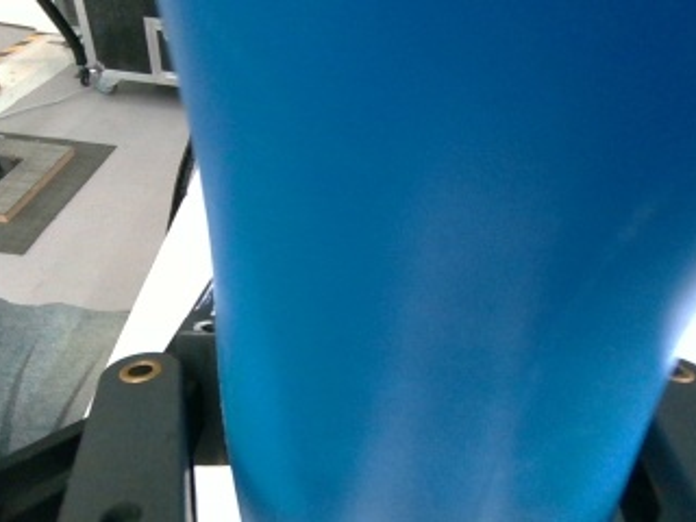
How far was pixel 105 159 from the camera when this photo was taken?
164.9 centimetres

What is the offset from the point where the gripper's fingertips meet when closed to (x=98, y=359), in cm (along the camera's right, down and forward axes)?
(-22.4, 8.1, 29.4)

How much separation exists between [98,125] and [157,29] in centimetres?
44.4

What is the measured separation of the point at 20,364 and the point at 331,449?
0.42m

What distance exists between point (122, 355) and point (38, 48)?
9.050 feet

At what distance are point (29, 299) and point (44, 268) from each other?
110 millimetres

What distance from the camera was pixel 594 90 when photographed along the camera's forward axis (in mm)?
37

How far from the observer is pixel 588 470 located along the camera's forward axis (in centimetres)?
6.4

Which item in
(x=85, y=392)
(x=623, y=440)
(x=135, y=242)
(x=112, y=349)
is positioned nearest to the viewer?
(x=623, y=440)

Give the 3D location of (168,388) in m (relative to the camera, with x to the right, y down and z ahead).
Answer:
(-0.028, 0.020, 0.073)

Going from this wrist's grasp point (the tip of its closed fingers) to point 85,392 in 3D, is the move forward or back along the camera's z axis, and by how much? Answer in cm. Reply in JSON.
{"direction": "forward", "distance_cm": 27.9}

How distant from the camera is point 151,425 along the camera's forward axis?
0.07m

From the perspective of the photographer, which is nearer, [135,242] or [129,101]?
[135,242]

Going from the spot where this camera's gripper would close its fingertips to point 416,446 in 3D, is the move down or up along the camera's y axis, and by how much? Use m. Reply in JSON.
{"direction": "down", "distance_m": 0.017}

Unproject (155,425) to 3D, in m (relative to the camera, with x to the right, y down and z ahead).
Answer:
(-0.027, 0.023, 0.065)

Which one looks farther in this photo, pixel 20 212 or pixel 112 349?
pixel 20 212

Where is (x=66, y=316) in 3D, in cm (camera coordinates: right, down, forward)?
(-26.4, 5.2, 43.1)

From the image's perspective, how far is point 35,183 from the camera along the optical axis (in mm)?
1463

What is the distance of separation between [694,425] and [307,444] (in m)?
0.05

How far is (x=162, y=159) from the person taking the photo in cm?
169.0

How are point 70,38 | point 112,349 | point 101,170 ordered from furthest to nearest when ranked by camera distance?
point 70,38
point 101,170
point 112,349

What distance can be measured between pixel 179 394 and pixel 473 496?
0.147 ft

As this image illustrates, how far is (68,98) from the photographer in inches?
77.80

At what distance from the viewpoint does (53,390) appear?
383 millimetres

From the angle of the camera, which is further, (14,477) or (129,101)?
(129,101)

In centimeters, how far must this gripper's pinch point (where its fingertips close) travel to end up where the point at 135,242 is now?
138.4

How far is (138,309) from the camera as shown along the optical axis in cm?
31.0
